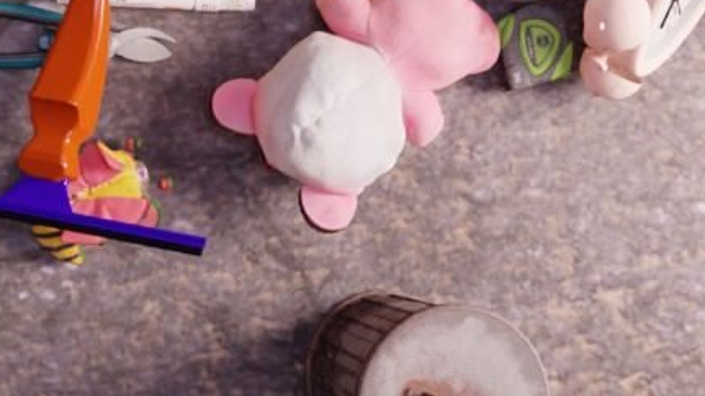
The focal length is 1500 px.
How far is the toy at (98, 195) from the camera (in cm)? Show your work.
Edge pixels: (30, 229), (148, 171)
Physical size ≈ 9.5 cm
Size in the image = √((148 − 30)² + (229 − 171)²) = 131 px
Distance from the camera = focal length × physical size / size in the image = 1500 × 9.5 / 131 = 108.8 cm
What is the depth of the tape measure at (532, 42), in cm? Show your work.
Edge pixels: (535, 4), (534, 87)
Physical size ≈ 6.4 cm
Size in the image = √((535 − 534)² + (87 − 4)²) = 83 px
Distance from the camera = focal length × physical size / size in the image = 1500 × 6.4 / 83 = 115.7 cm
